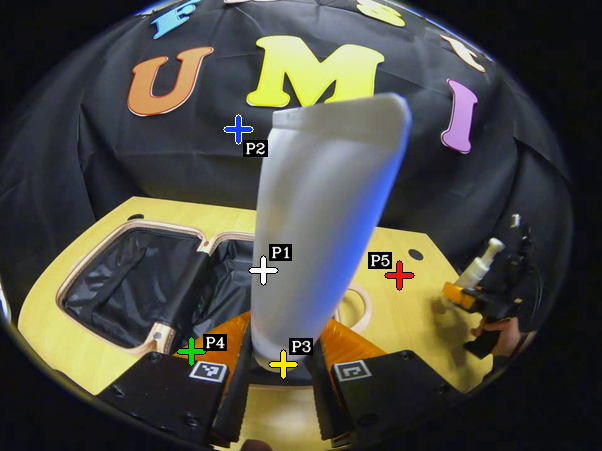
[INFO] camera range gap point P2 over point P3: 335 mm
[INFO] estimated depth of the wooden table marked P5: 424 mm
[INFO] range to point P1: 75 mm
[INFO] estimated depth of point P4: 70 mm
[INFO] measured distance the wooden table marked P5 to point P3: 411 mm
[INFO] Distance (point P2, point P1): 486 mm
